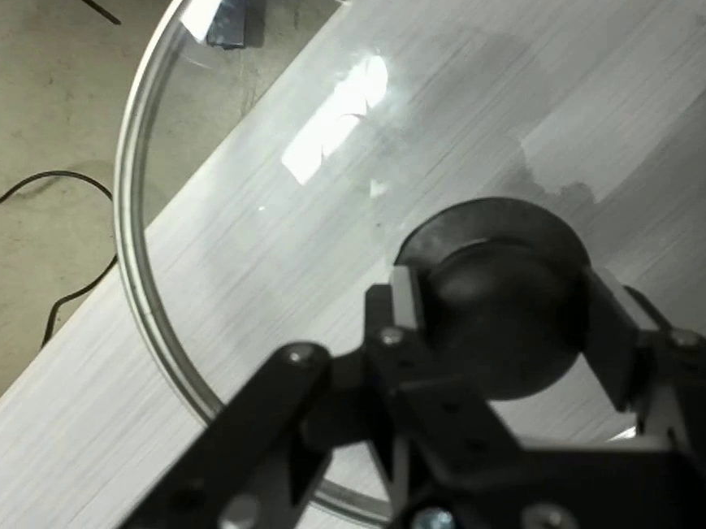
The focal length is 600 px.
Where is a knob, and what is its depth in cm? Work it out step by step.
Position in the image: (504, 326)
Edge pixels: (474, 200), (538, 392)
Span in the image = √((538 − 474)² + (392 − 200)²) = 202 px
Physical span ≈ 5.4 cm
Distance = focal length × physical span / span in the image = 600 × 5.4 / 202 = 16.0 cm
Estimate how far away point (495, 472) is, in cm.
8.2
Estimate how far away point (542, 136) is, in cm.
24.9
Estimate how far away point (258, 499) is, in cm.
8.6
